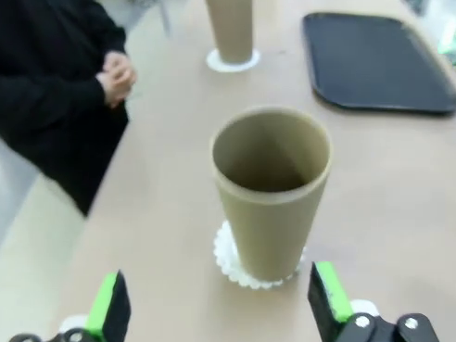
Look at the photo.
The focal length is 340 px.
Does the tan cup near (272, 152) span less than 50 mm in width?
(1) Yes (2) No
2

Direction check: does moving the tan cup near (272, 152) to the black tray near (373, 64) mean going left or right in the image?
(1) left (2) right
2

The tan cup near (272, 152) stays put while the black tray near (373, 64) is moved to it. Is that move closer to the camera or farther from the camera?
(1) farther (2) closer
2

which way does the black tray near (373, 64) move in the image to get to the tan cup near (272, 152), up or down?
(1) down (2) up
1

